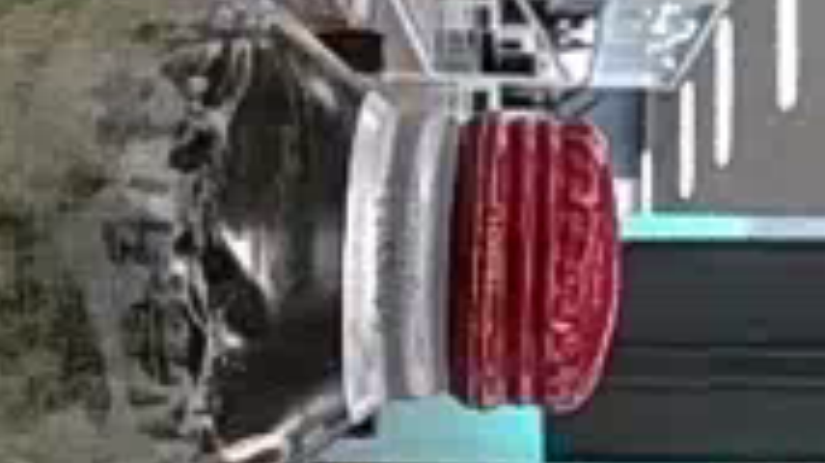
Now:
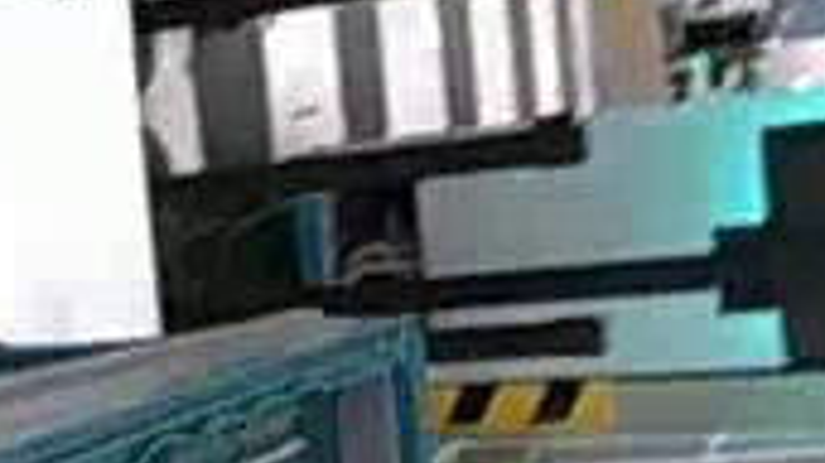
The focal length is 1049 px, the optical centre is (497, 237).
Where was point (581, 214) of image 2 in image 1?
hidden
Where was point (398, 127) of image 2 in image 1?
hidden
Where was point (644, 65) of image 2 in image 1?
hidden
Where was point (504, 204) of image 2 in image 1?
hidden
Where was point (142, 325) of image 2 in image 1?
hidden
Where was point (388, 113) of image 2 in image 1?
hidden
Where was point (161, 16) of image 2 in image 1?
out of view
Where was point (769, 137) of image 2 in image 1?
hidden
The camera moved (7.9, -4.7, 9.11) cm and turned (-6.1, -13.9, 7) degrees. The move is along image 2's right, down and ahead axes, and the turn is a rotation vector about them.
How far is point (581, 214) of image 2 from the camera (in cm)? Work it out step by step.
In image 1: hidden, so can't triangulate
Depth by eye ≈ 222.3 cm
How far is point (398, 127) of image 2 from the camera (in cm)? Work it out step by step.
In image 1: hidden, so can't triangulate
Depth by eye ≈ 340.3 cm
